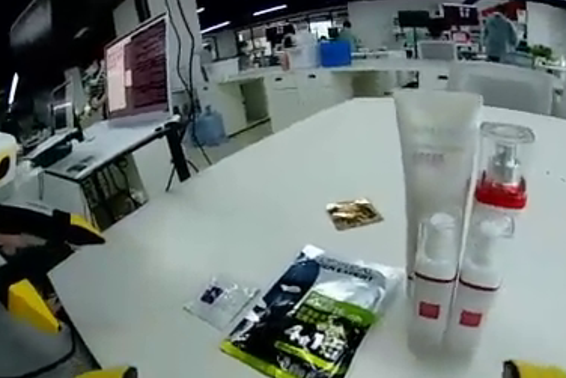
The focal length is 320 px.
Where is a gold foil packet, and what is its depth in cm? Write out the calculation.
Location: (351, 213)
Endpoints: (331, 218), (376, 209)
Span in pixels = √((376 - 331)² + (218 - 209)²) = 46 px
Physical span ≈ 6.3 cm
Depth = focal length × physical span / span in pixels = 320 × 6.3 / 46 = 43.8 cm
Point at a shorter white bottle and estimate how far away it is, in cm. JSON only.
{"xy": [438, 238], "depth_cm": 18.0}
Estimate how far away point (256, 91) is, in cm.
358.0
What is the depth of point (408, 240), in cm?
24.7
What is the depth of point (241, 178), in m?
0.59
